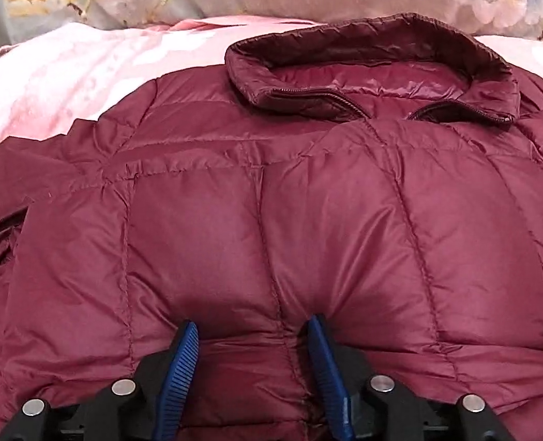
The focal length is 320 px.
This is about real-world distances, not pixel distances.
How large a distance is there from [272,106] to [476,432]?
20.4 centimetres

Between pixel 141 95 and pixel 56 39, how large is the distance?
0.32 metres

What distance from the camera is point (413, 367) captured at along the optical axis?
93mm

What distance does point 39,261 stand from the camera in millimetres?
127

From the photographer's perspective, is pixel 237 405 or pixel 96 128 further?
pixel 96 128

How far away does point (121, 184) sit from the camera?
6.04 inches

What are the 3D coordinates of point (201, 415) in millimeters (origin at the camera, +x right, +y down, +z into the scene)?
(-22, 64, 89)

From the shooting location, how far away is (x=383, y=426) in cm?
5.8

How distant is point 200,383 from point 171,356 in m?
0.02

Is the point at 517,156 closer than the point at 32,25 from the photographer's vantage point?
Yes

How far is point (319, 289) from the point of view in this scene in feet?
0.38

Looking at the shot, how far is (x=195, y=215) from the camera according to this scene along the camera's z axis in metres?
0.14

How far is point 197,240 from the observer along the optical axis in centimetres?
12.9

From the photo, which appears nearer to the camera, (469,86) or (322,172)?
(322,172)

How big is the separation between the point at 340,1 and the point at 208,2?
19.3 centimetres

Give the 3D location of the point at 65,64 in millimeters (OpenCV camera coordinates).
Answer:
(-271, -218, 326)

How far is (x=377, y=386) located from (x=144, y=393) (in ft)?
0.20

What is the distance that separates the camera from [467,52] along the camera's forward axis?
20.1cm

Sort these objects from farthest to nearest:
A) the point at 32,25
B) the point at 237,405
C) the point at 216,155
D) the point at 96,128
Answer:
the point at 32,25 → the point at 96,128 → the point at 216,155 → the point at 237,405

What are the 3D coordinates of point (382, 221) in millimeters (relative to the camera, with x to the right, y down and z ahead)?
(45, 0, 122)

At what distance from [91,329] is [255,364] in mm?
68

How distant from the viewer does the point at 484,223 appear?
119 millimetres

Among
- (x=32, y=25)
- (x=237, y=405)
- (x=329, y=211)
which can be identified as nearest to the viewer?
(x=237, y=405)
